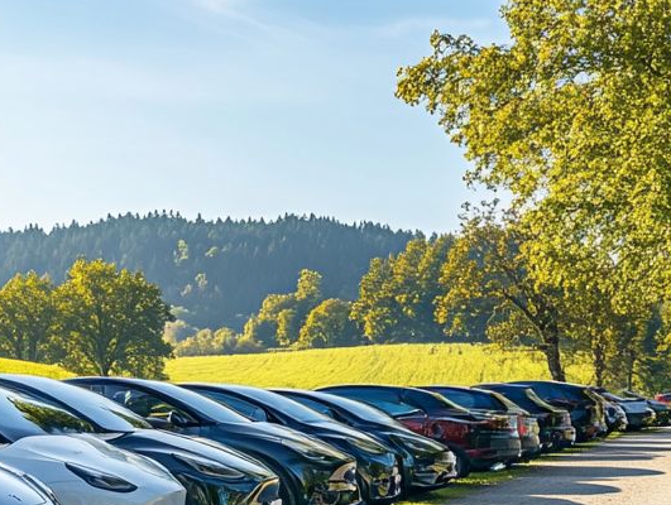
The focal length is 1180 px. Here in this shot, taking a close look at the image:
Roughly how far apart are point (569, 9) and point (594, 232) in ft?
13.9

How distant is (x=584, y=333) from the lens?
57.1 metres

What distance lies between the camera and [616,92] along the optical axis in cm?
1728

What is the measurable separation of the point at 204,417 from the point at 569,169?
916 cm

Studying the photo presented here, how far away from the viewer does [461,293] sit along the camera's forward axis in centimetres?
5184

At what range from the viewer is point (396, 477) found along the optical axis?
13801 mm

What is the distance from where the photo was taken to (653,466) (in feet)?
72.3

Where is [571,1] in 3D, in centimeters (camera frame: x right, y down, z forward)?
(361, -384, 1944)

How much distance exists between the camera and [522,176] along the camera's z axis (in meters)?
25.5

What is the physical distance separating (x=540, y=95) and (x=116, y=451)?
53.4ft

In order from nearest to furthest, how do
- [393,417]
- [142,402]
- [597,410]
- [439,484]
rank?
1. [142,402]
2. [439,484]
3. [393,417]
4. [597,410]

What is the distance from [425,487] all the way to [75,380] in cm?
502

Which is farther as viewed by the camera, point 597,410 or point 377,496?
point 597,410

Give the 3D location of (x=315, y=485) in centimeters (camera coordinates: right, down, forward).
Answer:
(-20, 231, 1159)

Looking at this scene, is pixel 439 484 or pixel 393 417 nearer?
pixel 439 484

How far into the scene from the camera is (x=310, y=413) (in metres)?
14.9

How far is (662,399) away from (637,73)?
65799mm

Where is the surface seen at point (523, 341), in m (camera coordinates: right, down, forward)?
(8.49, 4.13, 54.96)

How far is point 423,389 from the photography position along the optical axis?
72.1ft

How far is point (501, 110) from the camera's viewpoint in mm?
24292

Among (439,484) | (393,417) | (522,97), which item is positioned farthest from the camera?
(522,97)

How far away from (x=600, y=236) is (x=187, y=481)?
45.0ft

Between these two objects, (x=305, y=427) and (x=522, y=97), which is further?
(x=522, y=97)
